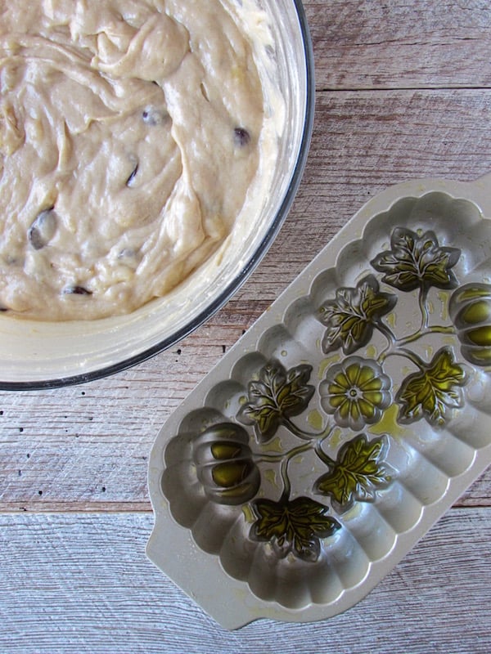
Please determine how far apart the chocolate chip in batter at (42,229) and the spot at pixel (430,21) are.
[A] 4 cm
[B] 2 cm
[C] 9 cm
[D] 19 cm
D
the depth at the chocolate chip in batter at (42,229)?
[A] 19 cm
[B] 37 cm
B
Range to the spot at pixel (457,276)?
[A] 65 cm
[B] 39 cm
B
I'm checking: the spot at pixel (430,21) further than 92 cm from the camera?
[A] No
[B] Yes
A
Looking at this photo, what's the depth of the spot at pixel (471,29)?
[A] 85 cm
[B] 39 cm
B
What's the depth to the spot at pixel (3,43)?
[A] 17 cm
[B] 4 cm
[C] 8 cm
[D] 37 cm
D
